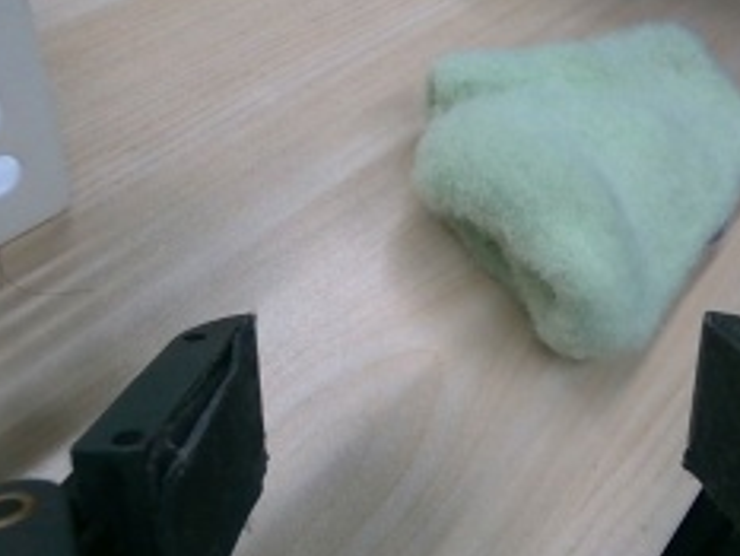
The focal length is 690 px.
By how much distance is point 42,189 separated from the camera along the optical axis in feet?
0.468

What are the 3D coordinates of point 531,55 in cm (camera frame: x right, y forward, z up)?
(4.6, 19.4, 6.2)

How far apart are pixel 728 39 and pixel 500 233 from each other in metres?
0.160

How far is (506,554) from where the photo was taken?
0.432 ft

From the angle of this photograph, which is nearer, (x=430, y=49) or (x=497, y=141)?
(x=497, y=141)

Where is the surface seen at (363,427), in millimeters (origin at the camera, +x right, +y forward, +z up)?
(-1, 141, -31)

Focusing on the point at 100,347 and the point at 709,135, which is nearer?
the point at 100,347

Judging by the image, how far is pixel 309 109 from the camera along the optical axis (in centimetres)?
18.5

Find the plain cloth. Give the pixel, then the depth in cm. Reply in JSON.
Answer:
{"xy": [589, 179], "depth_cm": 14.8}

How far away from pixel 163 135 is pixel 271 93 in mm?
31

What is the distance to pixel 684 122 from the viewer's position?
0.182 m

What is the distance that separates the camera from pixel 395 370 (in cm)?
14.9

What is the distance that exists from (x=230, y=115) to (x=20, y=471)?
0.096m

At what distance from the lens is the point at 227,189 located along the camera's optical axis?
167 millimetres

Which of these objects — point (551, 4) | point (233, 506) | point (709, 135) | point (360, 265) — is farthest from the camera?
point (551, 4)

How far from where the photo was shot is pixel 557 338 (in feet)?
0.476

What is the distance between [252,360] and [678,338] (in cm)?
11.7

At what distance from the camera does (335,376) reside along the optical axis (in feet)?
0.478
